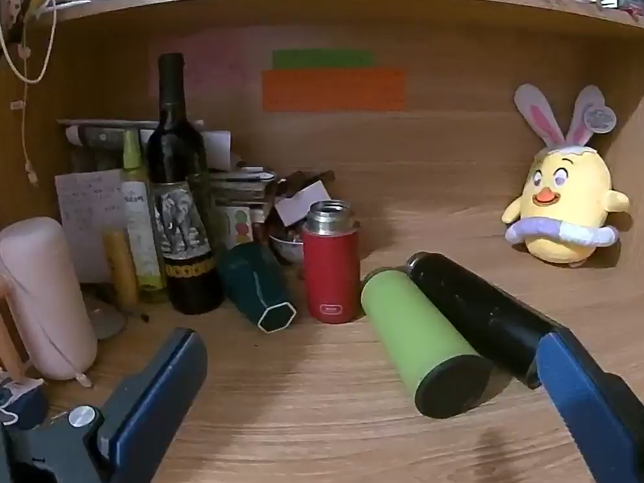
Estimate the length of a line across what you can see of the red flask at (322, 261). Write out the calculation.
Physical span: about 6.0 cm
Edges: (302, 263), (359, 260)
Span in the image = sqrt((359 - 302)^2 + (263 - 260)^2) = 57 px
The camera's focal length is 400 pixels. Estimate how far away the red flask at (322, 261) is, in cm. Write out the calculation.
Distance from the camera = focal length * physical span / span in the image = 400 * 6.0 / 57 = 42.1 cm
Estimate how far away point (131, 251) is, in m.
0.425
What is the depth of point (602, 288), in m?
0.492
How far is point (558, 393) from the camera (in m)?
0.091
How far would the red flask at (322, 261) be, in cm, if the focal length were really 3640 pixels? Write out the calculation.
Distance from the camera = focal length * physical span / span in the image = 3640 * 6.0 / 57 = 383.2 cm
